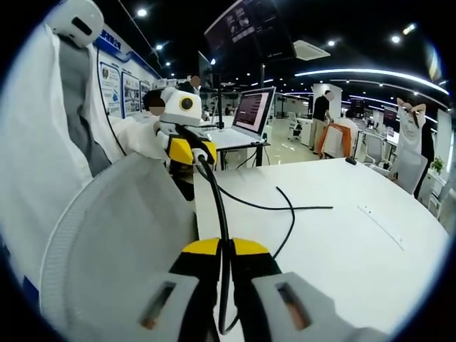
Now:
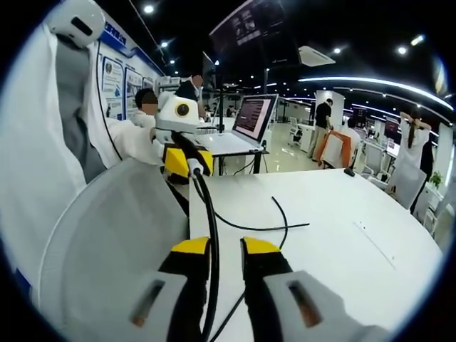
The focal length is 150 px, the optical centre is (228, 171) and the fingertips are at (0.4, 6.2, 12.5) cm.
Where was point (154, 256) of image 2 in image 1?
[163, 253]
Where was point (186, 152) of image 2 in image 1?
[190, 143]
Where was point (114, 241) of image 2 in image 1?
[121, 236]
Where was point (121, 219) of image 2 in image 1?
[127, 213]
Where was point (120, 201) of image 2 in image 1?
[125, 196]
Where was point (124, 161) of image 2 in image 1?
[128, 156]
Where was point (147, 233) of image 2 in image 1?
[155, 228]
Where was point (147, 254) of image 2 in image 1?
[155, 250]
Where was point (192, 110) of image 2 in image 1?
[196, 104]
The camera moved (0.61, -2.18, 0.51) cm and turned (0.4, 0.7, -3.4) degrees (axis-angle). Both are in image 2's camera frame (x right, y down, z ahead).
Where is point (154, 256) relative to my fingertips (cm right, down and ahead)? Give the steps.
In image 1: (163, 253)
Lens distortion: too large to triangulate
Depth ≈ 23.9 cm
Right of the camera ≈ -14.6 cm
Down from the camera ≈ 16.9 cm
From the fingertips = (right, down, depth) − fingertips = (-14.6, 16.9, 23.9) − (0.4, 6.2, 12.5) = (-15.0, 10.7, 11.4) cm
Would closing now pinch that exact spot? no
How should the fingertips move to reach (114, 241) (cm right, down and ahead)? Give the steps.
In image 1: (121, 236)
Lens distortion: too large to triangulate
Depth ≈ 16.7 cm
Right of the camera ≈ -18.0 cm
Down from the camera ≈ 11.0 cm
From the fingertips = (right, down, depth) − fingertips = (-18.0, 11.0, 16.7) − (0.4, 6.2, 12.5) = (-18.4, 4.8, 4.2) cm
Would closing now pinch that exact spot? no
